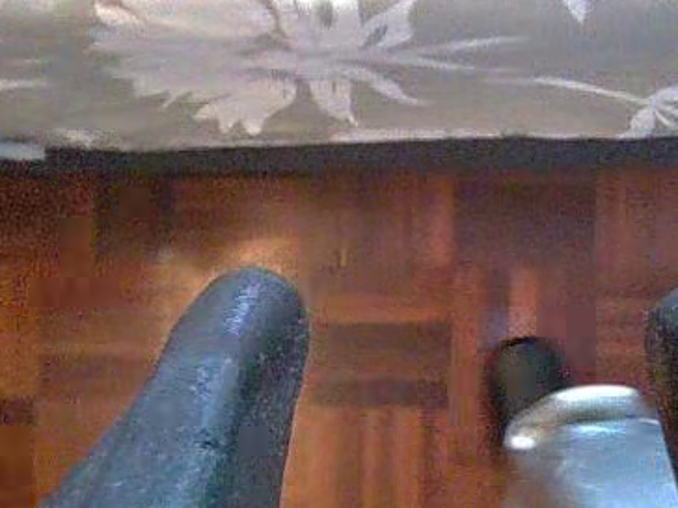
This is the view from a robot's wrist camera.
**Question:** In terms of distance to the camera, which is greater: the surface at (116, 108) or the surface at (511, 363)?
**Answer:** The surface at (511, 363).

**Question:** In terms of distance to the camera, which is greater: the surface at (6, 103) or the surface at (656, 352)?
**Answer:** The surface at (6, 103).

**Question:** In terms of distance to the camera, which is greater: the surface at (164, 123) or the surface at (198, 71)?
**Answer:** The surface at (164, 123).

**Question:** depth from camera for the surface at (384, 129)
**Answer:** About 16.4 inches.

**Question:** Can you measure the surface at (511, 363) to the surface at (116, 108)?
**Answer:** About 16.0 inches.

